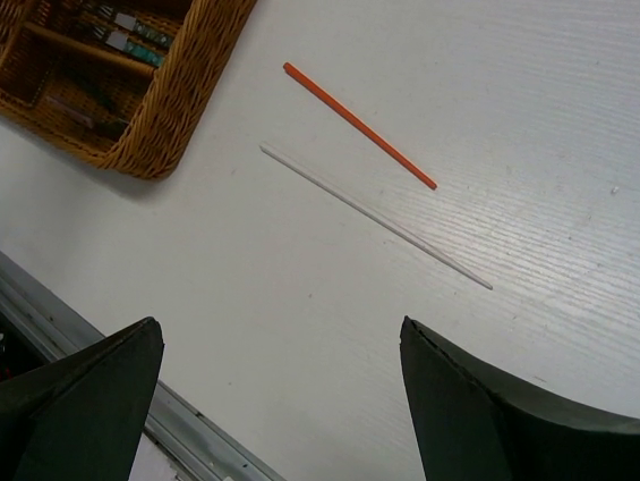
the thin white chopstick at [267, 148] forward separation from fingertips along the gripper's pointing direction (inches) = 10.3
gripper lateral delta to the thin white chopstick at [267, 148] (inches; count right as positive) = -0.9
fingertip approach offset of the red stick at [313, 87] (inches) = 11.6
